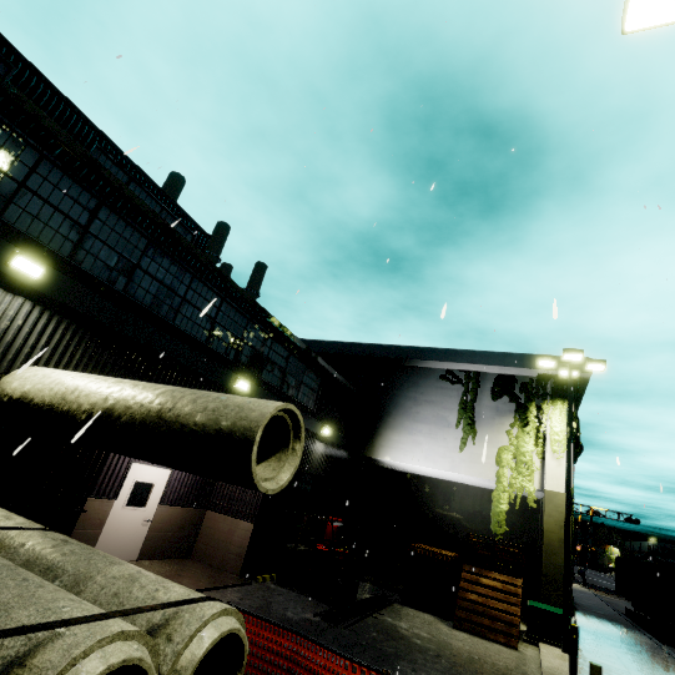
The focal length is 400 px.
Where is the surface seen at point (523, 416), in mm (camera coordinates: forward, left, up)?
(17711, -8475, -3586)

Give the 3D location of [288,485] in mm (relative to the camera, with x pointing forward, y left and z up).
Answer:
(15101, 1763, -5547)

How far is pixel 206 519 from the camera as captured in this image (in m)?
13.9

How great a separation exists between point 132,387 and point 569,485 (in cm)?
1463

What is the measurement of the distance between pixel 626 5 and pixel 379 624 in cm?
1430

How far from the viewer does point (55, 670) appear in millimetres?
2436

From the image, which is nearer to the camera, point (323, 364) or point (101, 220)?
point (101, 220)

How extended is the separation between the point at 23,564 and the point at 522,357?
712 inches

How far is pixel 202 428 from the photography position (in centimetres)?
482

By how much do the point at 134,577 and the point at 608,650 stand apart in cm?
1779

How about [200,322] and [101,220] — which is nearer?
[101,220]

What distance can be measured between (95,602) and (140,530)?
9.38m

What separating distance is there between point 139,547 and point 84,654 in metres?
10.9

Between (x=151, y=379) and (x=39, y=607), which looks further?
(x=151, y=379)

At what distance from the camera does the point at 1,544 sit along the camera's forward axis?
457 centimetres

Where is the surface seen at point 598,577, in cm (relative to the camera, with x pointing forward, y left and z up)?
(7778, -5235, -4802)

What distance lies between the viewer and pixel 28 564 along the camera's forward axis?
4.25 meters

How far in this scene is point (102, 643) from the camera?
2655mm

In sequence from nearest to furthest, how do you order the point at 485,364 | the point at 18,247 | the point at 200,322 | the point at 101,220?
the point at 18,247 → the point at 101,220 → the point at 200,322 → the point at 485,364

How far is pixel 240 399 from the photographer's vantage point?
16.6ft

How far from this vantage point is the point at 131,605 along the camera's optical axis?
364cm

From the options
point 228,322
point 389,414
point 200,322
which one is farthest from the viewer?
point 389,414

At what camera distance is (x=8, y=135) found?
6.94 metres
